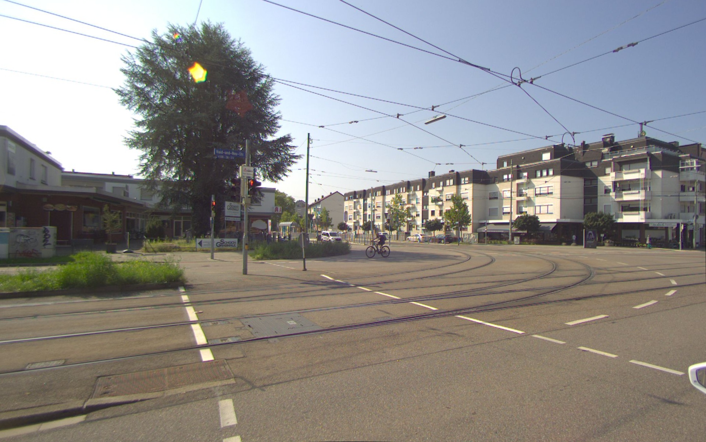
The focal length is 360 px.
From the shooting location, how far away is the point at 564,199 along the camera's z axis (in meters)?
55.4

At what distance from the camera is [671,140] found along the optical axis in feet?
186

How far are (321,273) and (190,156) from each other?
23.9m

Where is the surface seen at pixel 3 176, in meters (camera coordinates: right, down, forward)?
(-20.45, -2.60, 21.02)

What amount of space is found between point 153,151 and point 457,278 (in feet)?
91.6

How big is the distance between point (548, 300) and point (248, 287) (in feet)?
24.2

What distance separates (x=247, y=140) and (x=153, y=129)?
7442mm

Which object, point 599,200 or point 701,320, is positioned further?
point 599,200

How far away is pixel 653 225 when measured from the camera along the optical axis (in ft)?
163

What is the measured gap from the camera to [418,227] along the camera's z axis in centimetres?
7731

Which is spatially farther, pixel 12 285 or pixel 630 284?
pixel 630 284

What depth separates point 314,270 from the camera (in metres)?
13.2

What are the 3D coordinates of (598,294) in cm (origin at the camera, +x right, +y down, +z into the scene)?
(616, 173, 917)

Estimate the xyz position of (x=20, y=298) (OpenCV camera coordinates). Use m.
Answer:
(-7.15, 1.53, 7.71)

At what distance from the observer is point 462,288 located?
389 inches

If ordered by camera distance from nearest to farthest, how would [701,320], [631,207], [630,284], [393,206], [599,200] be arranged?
[701,320] < [630,284] < [631,207] < [599,200] < [393,206]

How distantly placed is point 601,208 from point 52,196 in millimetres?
64877

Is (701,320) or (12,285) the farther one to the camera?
(12,285)

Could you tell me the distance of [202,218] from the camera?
32.1 meters

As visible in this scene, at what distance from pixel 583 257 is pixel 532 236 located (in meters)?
32.7

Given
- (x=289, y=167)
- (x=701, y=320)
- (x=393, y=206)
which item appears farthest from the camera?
(x=393, y=206)

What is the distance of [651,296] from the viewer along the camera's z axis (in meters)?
8.79

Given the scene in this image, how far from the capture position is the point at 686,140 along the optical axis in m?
55.1
